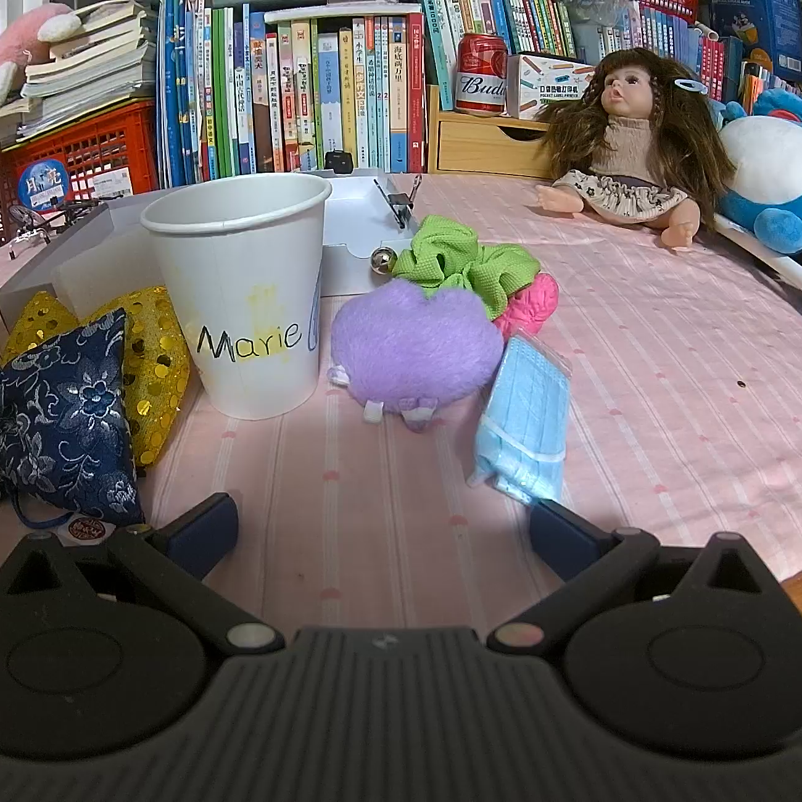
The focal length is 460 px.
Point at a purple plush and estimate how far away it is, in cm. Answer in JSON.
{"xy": [414, 346], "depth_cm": 18.1}
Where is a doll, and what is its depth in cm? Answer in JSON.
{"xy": [627, 142], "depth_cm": 39.8}
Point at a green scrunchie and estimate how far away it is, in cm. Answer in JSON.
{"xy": [464, 263], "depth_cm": 22.5}
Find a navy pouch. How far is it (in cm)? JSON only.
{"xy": [63, 420], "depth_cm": 12.8}
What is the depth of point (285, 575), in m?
0.136
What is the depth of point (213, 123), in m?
0.503
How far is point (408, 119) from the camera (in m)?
0.540
